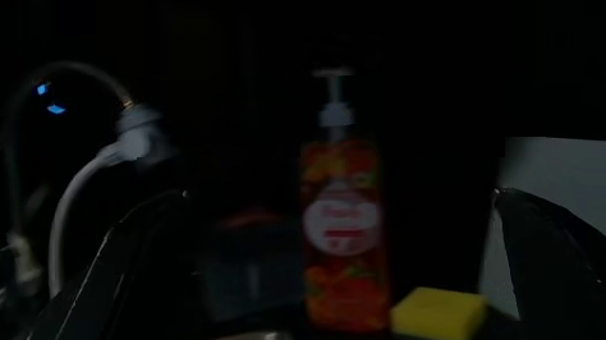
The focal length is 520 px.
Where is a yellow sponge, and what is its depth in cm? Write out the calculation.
Pixel: (440, 316)
Edges: (390, 311), (483, 324)
Apparent size = √((483 − 390)² + (324 − 311)²) = 94 px
Physical size ≈ 8.9 cm
Distance = focal length × physical size ÷ apparent size = 520 × 8.9 ÷ 94 = 49.2 cm
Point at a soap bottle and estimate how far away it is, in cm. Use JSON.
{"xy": [341, 239], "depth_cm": 50.2}
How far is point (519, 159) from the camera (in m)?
0.533
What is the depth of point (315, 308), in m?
0.526
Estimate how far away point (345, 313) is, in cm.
51.4
